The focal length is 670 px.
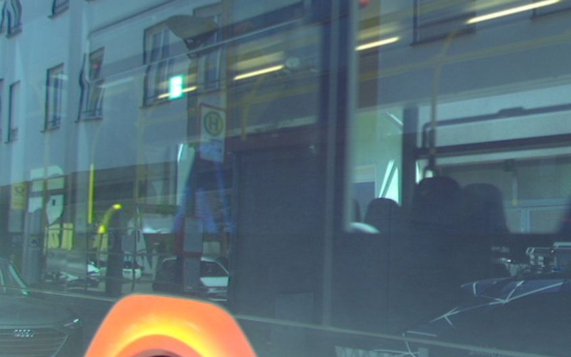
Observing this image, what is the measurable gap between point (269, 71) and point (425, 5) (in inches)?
24.8

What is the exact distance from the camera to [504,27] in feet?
5.22

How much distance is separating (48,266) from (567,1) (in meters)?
2.47

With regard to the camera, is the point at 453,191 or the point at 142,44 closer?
the point at 453,191

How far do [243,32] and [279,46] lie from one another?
16cm

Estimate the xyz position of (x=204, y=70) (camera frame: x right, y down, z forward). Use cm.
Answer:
(-55, -74, 496)

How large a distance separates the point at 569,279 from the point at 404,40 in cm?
208

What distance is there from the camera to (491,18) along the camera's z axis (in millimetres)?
1527

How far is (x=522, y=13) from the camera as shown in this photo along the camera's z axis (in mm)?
1533

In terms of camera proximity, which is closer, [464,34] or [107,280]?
[464,34]

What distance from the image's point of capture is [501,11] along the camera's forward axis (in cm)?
157

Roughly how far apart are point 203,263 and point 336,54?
15.9 feet

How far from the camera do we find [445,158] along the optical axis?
158 cm

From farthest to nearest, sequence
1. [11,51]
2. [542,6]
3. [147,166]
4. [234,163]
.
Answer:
1. [11,51]
2. [147,166]
3. [234,163]
4. [542,6]

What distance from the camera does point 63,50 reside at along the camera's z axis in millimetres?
3259

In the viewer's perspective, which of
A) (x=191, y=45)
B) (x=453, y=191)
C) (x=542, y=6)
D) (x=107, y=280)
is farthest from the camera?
(x=107, y=280)

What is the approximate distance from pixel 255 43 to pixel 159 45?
0.59 m

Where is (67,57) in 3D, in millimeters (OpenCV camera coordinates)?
(-970, -529, 3279)

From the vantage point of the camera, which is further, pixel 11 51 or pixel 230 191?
pixel 11 51

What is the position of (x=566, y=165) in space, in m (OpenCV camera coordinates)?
(0.62, -0.03, 1.42)

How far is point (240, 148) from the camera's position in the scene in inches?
89.1

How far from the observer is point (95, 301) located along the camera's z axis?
6867 millimetres

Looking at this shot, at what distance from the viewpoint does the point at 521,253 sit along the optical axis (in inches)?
122
